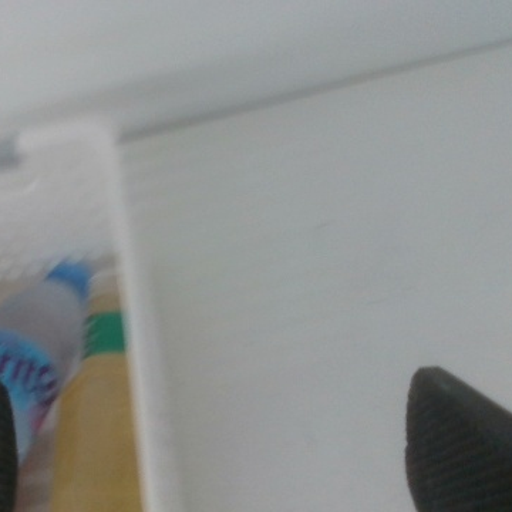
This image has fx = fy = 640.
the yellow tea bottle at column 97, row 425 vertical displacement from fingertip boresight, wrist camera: 14.3 cm down.
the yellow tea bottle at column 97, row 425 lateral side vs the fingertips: Left.
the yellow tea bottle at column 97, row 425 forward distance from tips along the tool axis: 20.0 cm.
